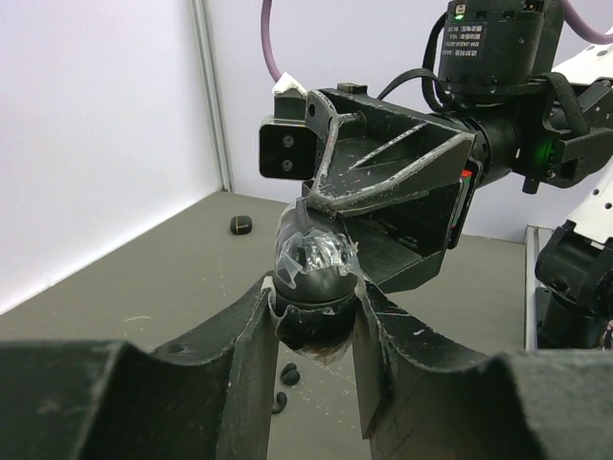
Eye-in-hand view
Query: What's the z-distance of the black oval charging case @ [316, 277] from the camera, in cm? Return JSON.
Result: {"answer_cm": 10.8}
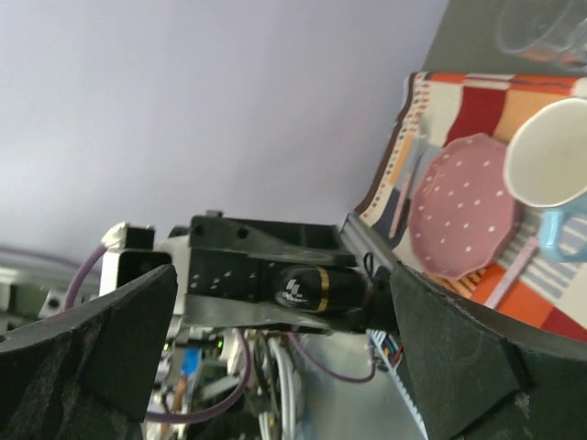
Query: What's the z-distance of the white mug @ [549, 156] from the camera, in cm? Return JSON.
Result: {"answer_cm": 28.8}
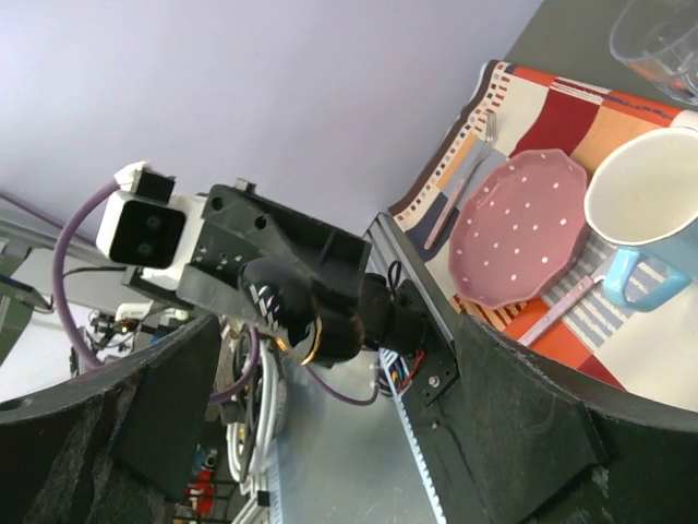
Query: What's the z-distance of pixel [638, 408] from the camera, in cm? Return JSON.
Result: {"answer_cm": 7.2}
